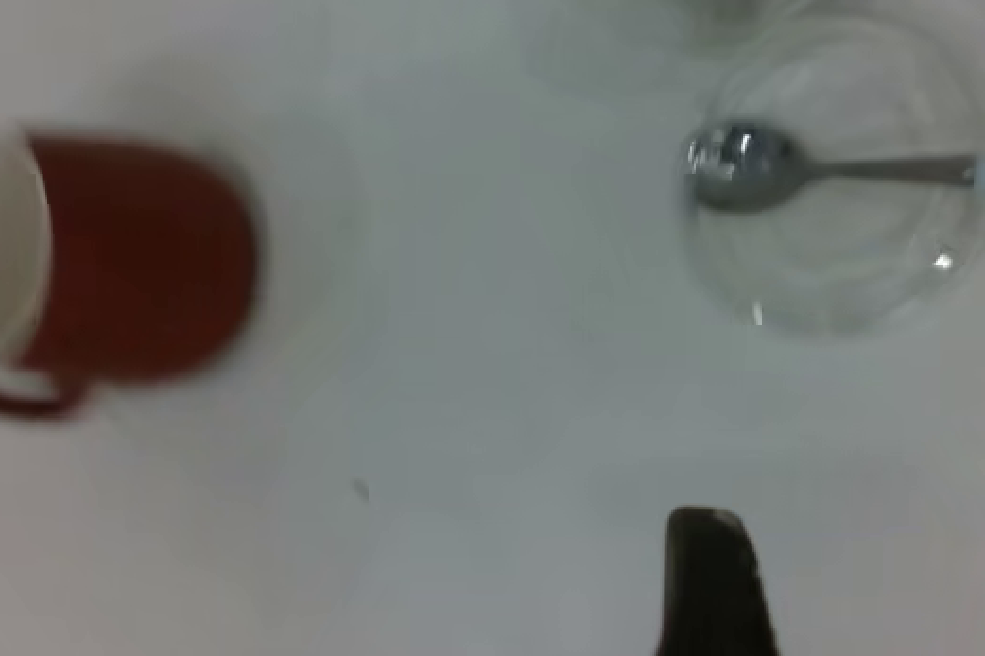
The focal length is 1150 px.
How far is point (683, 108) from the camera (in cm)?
34.5
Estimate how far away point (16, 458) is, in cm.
53.7
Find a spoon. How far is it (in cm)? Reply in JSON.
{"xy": [743, 169], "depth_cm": 33.1}
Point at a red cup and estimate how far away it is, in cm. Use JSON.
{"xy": [97, 259], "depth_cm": 38.2}
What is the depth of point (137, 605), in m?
0.478
